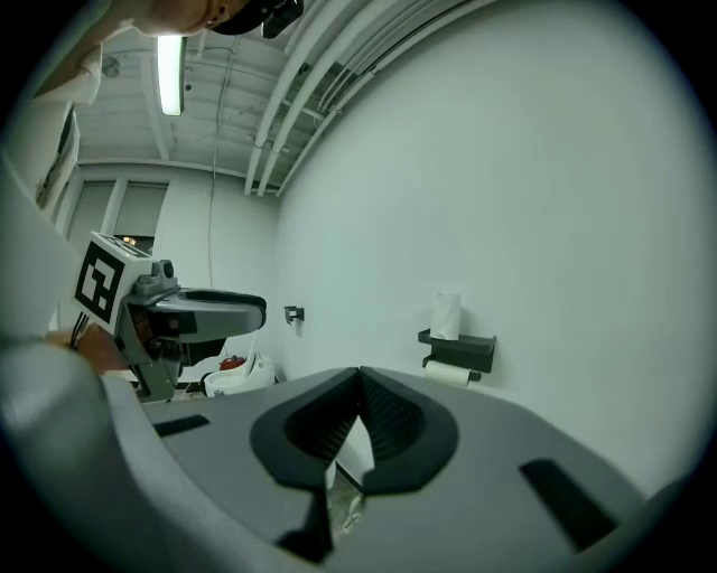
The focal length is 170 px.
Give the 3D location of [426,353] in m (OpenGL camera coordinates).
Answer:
(0.193, -0.199, -0.454)

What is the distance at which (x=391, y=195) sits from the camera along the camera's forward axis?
583 mm

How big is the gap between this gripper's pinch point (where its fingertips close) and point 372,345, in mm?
552

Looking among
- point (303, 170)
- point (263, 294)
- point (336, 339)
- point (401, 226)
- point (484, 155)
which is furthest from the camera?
point (263, 294)

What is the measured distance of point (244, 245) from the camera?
1.811 metres

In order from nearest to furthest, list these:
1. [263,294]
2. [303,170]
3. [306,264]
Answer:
[306,264] < [303,170] < [263,294]

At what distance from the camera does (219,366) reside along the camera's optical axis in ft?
4.933

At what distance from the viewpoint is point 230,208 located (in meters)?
1.708

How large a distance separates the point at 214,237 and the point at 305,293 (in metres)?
1.525

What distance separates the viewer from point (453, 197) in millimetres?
407

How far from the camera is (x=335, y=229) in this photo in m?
0.873

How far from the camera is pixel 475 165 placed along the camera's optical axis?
349 millimetres

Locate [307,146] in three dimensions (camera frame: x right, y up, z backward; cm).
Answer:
(-45.2, 120.5, -119.1)

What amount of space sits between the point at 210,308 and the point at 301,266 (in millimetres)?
1156

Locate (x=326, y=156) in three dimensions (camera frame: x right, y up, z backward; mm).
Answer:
(-243, 948, -1058)

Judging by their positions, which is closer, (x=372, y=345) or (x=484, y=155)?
(x=484, y=155)

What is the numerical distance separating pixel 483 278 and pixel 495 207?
17.7 cm

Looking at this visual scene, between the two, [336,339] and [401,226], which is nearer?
[401,226]

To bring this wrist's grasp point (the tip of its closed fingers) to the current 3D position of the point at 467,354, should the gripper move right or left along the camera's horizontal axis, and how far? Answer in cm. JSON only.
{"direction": "right", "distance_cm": 25.3}

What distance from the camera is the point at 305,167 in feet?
4.555

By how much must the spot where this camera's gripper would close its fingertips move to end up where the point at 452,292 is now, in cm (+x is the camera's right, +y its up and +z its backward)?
(24.8, 3.2, -30.4)

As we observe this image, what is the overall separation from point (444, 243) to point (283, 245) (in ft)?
5.343

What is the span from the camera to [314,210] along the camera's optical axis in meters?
1.118

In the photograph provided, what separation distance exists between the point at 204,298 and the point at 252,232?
218.0 centimetres

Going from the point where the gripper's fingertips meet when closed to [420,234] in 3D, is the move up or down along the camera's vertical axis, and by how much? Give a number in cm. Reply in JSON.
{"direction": "up", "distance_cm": 20.7}

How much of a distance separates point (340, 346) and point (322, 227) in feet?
2.290

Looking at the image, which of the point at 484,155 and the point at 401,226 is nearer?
the point at 484,155
